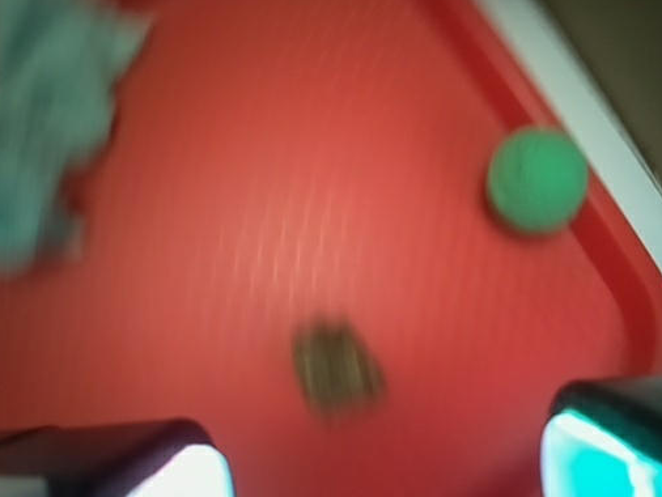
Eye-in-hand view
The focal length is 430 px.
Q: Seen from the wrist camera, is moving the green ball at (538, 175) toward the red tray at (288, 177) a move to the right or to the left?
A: left
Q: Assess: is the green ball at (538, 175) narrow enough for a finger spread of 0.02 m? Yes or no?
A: No.
